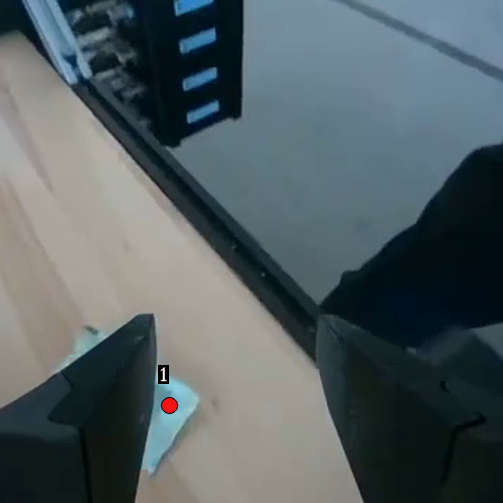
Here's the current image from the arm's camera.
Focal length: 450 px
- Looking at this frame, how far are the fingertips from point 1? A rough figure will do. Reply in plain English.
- Around 8 cm, I'd say.
